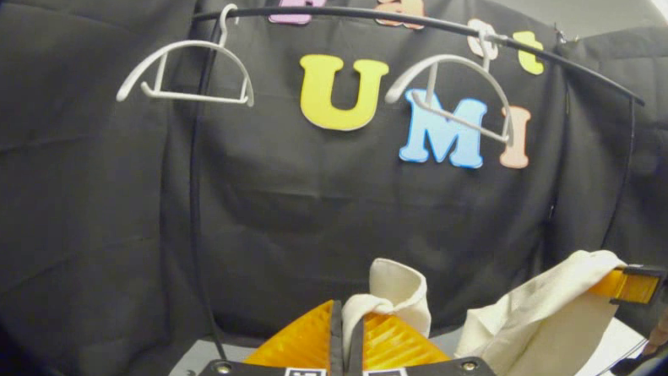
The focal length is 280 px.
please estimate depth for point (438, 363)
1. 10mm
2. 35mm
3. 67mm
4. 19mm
3. 67mm
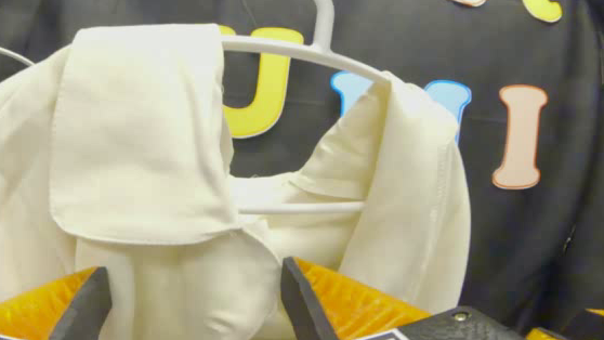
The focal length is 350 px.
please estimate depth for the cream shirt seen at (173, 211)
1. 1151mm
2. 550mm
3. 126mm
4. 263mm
3. 126mm
